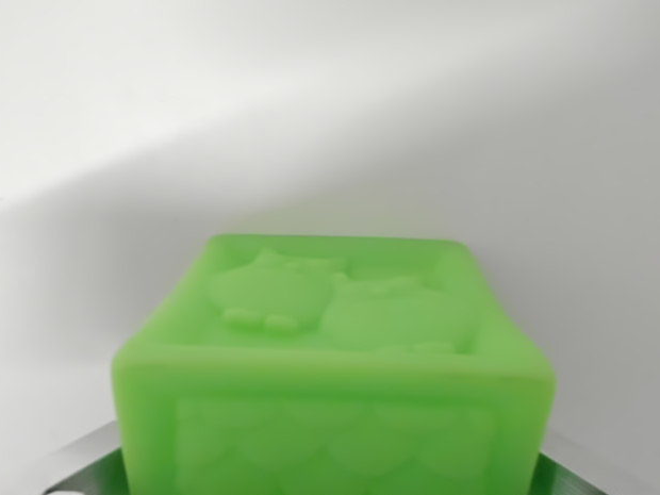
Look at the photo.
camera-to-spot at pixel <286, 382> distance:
2.8 inches
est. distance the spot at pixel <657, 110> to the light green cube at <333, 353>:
3.2 inches
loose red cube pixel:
No loose red cube visible
